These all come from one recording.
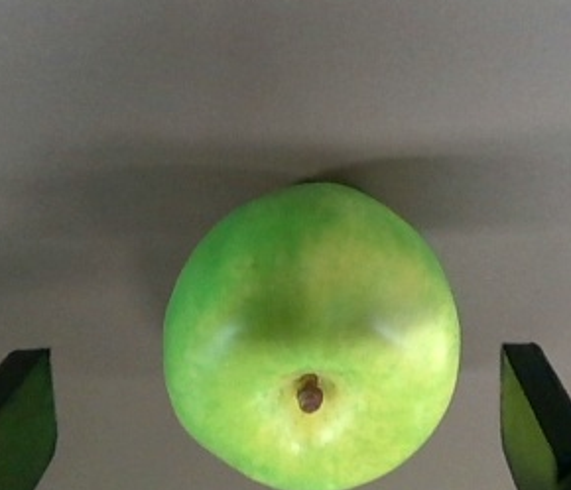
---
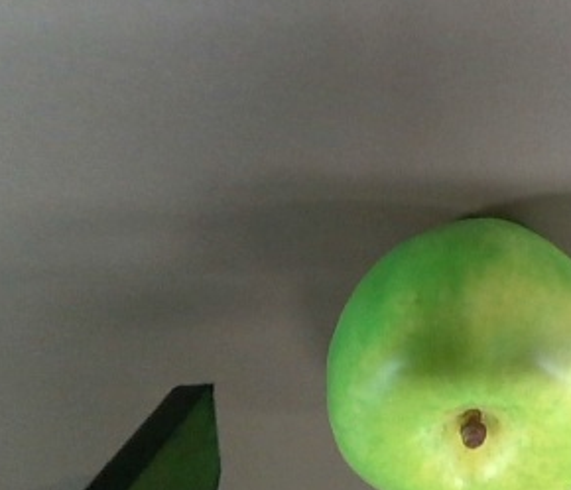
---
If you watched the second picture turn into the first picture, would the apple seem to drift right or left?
left
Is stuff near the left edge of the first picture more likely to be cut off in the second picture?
no
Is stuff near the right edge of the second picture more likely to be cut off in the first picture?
no
